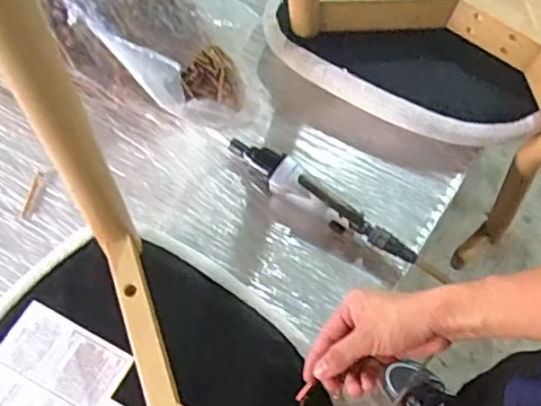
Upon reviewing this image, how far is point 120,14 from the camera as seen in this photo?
0.79 metres

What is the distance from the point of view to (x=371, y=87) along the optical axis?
78.4 cm

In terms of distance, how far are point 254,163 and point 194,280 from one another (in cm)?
17.5

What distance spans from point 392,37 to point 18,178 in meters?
0.52

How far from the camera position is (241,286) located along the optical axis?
69.0 cm

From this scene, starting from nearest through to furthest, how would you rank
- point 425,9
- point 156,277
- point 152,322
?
point 152,322, point 156,277, point 425,9

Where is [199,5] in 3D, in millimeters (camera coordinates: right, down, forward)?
(-88, -247, 797)

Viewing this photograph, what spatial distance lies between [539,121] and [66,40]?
598 millimetres

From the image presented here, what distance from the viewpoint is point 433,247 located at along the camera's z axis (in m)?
1.55

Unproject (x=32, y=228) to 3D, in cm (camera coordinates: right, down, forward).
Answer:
(-29.2, 3.3, 78.4)

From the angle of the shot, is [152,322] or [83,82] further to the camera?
[83,82]

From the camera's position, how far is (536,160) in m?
0.77

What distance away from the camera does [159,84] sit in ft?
2.42

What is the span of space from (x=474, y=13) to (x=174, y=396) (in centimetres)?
57.9

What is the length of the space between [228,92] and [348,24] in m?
0.19

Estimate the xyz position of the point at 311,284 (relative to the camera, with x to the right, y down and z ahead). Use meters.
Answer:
(0.051, 0.100, 0.738)

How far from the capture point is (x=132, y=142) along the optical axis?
0.83 m

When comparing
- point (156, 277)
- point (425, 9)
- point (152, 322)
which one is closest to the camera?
point (152, 322)

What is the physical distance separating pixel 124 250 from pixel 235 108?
0.980 feet

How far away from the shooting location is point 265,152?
30.88 inches

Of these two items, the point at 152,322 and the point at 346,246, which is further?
the point at 346,246

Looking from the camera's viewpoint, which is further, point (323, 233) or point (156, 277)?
point (323, 233)

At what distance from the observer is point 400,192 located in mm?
781
